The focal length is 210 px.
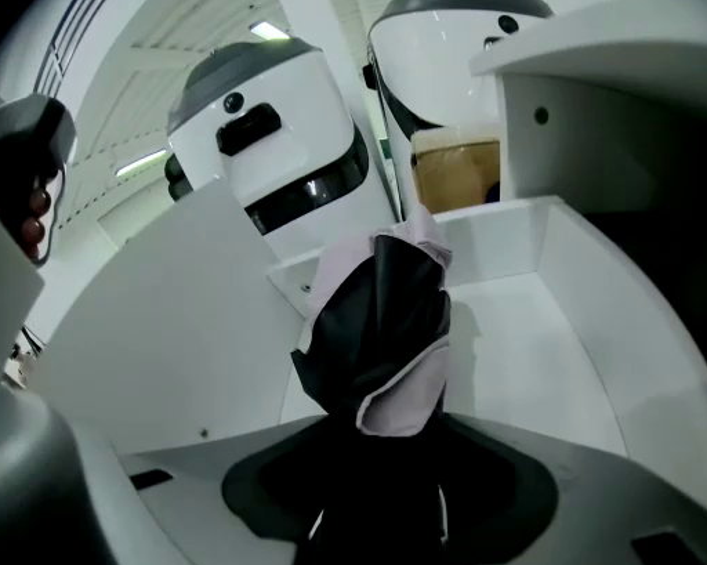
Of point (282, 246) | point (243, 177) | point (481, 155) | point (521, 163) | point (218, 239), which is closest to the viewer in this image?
point (521, 163)

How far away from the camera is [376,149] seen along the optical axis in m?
0.633

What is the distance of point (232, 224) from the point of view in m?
0.209

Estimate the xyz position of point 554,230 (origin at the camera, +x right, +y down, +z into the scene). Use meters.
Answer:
(0.175, -0.053, 0.135)

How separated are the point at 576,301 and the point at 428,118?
1.749 feet

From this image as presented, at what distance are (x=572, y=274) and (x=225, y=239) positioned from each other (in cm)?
32.0

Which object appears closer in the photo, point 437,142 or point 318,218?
point 437,142

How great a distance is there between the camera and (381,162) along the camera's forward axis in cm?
67.0

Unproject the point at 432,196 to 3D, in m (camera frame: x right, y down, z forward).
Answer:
(0.118, -0.134, 0.297)

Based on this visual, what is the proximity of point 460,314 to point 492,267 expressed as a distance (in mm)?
60

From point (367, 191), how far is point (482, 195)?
430 millimetres

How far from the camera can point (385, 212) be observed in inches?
28.37

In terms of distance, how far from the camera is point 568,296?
124mm

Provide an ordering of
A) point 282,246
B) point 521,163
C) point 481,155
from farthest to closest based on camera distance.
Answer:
1. point 282,246
2. point 481,155
3. point 521,163

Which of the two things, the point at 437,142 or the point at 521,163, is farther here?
the point at 437,142

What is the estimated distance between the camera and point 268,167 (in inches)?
21.50

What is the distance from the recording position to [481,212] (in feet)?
0.515

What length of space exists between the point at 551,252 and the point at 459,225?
0.094 meters

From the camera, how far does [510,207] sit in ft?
0.487

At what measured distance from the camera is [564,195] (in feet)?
0.465

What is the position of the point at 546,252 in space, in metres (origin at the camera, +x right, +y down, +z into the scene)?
(0.181, -0.035, 0.150)

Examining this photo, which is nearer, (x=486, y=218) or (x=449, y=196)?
(x=486, y=218)

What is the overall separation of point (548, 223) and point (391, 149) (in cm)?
67.2
